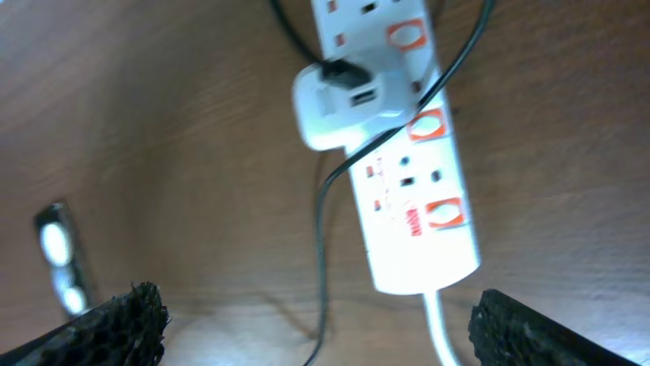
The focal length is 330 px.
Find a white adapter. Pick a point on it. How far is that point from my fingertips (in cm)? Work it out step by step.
Where the fingertips would meet: pixel (321, 303), depth ~ 9.5 cm
White adapter: pixel (343, 115), depth ~ 18.0 cm
Forward = object depth - fingertip depth = 18.0 - 9.5 = 8.5 cm
Right of the fingertips ~ 1.2 cm
Down from the fingertips ~ -7.1 cm
Distance = sqrt(forward**2 + right**2 + down**2) = sqrt(8.5**2 + 1.2**2 + (-7.1)**2) = 11.1 cm
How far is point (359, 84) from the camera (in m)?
0.17
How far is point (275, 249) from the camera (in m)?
0.28
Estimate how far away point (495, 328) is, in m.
0.09
